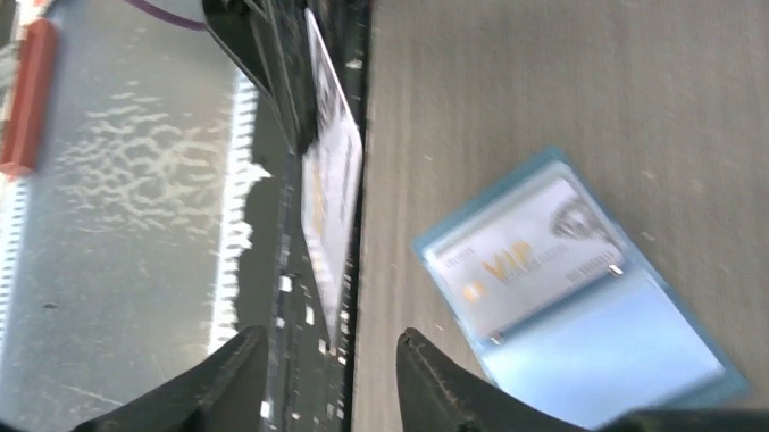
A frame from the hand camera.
Question: Would a move to the left bring the gripper in line with the card holder @ (590, 341)?
Answer: no

Question: Forward distance along the approach axis, fingertips to the card holder @ (590, 341)? Answer in a sentence.
Answer: That'd be 56 millimetres.

Question: does the gripper need to shift left to line up with the white VIP card @ (533, 249)
Answer: no

Question: The white VIP card @ (533, 249): still ahead of the fingertips after they advance 210 millimetres in the direction they face?
Answer: no

